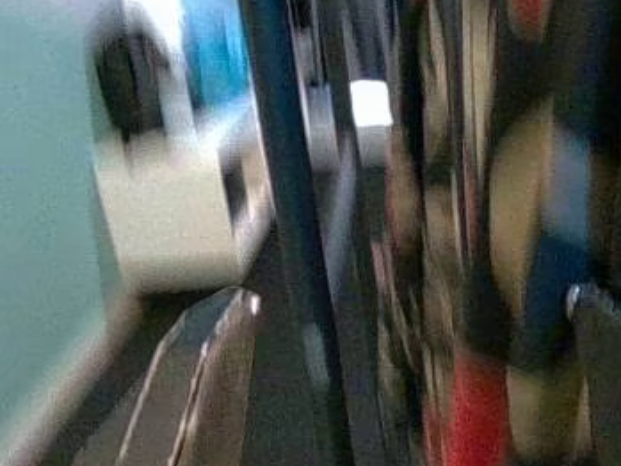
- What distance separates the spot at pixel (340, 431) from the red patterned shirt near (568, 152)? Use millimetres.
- The actual distance between the spot at pixel (340, 431) and the red patterned shirt near (568, 152) is close to 267 mm.
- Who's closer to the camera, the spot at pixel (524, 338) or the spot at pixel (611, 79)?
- Between the spot at pixel (524, 338) and the spot at pixel (611, 79), the lens is nearest to the spot at pixel (611, 79).
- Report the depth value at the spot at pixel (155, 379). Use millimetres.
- The distance from the camera to the spot at pixel (155, 379) is 82 mm.
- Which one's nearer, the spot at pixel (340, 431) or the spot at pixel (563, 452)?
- Of the spot at pixel (340, 431) and the spot at pixel (563, 452), nearest the camera position is the spot at pixel (563, 452).
